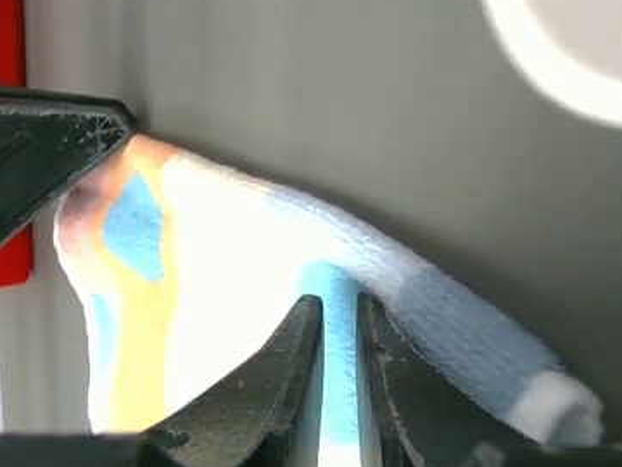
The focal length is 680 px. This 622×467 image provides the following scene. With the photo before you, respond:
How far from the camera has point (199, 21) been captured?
8.86 inches

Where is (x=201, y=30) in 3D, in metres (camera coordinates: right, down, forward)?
(-0.036, -0.067, 0.224)

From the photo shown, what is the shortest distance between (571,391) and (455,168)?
0.046 metres

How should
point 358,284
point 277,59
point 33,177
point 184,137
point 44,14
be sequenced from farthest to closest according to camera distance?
point 44,14
point 33,177
point 184,137
point 277,59
point 358,284

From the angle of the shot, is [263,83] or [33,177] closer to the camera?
[263,83]

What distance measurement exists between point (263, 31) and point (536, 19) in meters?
0.146

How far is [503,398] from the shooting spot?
116 mm

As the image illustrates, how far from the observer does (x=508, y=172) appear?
0.384ft

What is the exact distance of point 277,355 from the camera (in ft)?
0.347

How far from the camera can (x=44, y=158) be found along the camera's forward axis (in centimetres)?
26.5

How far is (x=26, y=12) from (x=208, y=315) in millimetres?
332

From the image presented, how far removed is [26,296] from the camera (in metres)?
0.538

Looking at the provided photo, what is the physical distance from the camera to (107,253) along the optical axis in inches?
11.38

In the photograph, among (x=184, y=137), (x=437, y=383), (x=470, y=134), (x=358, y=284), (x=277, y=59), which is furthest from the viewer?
(x=184, y=137)

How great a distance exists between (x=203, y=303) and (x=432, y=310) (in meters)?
0.113

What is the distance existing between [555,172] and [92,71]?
0.921 ft

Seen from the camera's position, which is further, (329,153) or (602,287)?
(329,153)

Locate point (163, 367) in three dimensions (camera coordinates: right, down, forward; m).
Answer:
(-0.056, 0.051, 0.263)

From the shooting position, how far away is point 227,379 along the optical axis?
0.097m

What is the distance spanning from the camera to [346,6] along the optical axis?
0.154m

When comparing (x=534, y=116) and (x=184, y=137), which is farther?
(x=184, y=137)

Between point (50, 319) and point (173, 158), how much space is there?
0.905 ft

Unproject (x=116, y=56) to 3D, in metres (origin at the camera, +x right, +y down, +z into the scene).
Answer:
(-0.086, -0.078, 0.304)
